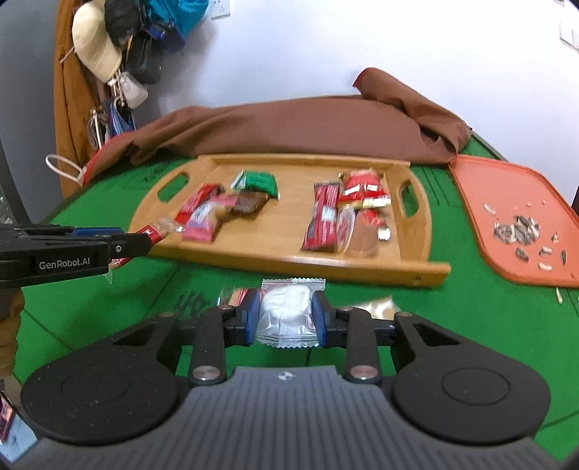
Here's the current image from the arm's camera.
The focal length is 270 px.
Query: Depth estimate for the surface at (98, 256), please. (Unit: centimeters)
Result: 12.7 centimeters.
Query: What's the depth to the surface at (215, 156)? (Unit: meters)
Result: 0.479 meters.
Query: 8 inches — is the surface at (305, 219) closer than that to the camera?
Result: No.
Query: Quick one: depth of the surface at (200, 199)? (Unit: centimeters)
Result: 35.0 centimeters.
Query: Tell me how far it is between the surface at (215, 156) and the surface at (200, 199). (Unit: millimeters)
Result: 161 millimeters.
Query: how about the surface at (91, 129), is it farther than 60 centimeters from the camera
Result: Yes.
